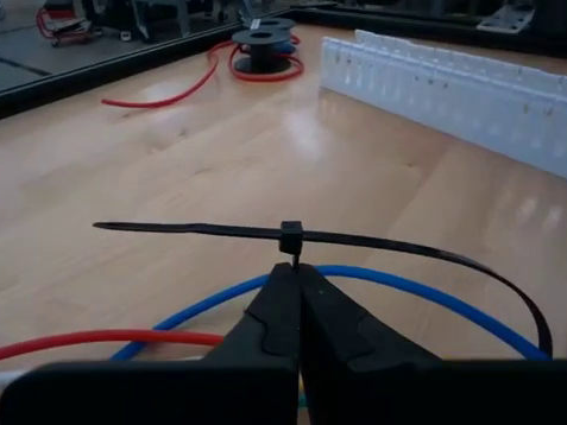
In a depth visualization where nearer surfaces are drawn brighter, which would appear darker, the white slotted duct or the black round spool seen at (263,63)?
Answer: The black round spool.
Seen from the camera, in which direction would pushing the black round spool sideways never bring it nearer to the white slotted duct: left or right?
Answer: Left.
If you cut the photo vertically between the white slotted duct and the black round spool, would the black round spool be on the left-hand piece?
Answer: Yes.
